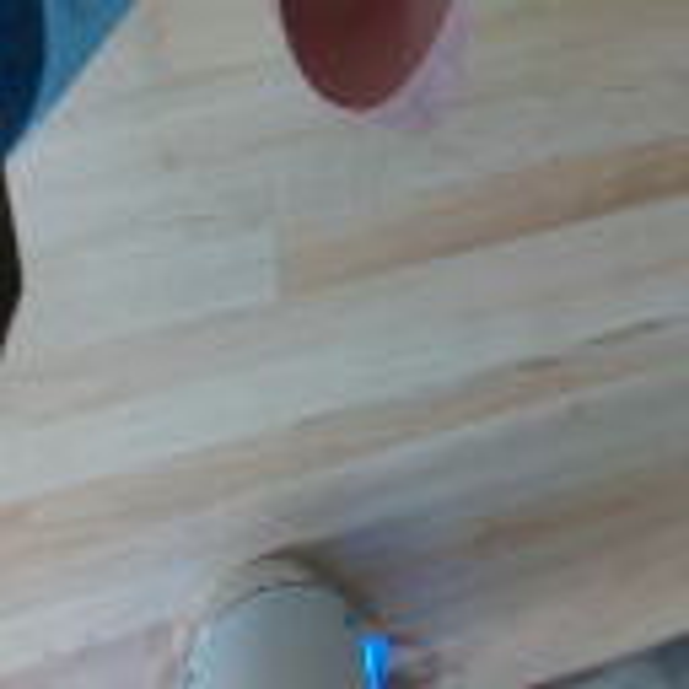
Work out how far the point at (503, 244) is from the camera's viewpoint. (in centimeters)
43.2 centimeters
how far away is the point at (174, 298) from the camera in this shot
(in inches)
15.1 inches
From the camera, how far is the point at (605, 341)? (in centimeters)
48.7 centimeters
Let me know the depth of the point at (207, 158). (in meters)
0.359 meters
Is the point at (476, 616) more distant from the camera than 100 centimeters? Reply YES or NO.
NO
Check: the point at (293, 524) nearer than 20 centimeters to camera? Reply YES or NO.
NO
